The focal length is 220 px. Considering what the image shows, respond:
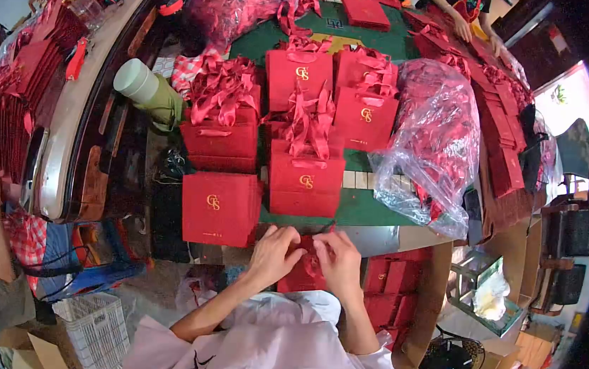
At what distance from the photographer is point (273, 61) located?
429 mm

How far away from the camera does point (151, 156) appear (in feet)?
1.61

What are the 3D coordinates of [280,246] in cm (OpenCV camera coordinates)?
(-2.3, 10.7, 37.0)

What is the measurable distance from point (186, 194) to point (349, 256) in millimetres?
330

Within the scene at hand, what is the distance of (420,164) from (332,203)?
203 millimetres

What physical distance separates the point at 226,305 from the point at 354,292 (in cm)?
22.3

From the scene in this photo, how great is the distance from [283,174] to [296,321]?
33.3 cm

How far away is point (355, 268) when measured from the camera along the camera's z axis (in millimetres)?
347

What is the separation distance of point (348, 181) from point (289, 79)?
0.858ft

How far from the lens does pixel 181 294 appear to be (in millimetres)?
618

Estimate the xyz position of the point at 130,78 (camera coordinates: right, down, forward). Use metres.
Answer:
(-0.268, -0.182, 0.257)

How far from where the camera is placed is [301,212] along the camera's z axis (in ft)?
1.49

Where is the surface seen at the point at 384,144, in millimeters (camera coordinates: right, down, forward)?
(219, -97, 492)

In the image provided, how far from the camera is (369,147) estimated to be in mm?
500

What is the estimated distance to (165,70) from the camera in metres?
0.49

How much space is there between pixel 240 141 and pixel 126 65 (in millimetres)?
275

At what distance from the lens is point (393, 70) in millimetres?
415

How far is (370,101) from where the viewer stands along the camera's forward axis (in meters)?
0.43
